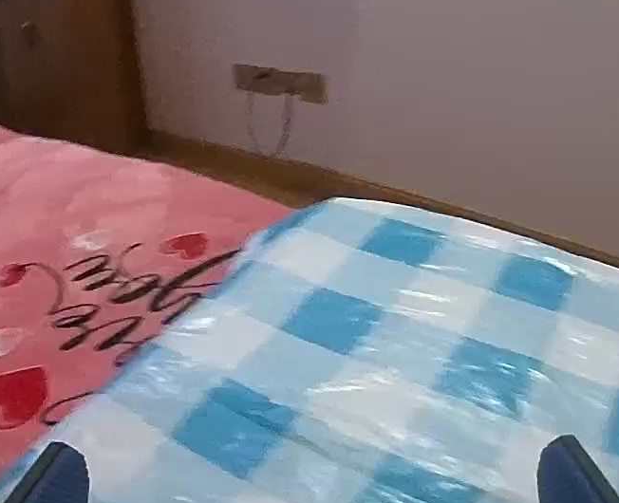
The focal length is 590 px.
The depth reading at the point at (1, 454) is 43.8 cm.
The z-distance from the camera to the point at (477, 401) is 33.3 cm.
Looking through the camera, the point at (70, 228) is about 73.6 cm away.
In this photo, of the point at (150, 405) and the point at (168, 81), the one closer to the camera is the point at (150, 405).
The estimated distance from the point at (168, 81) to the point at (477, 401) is 195.0 cm.
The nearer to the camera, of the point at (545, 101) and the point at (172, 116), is the point at (545, 101).
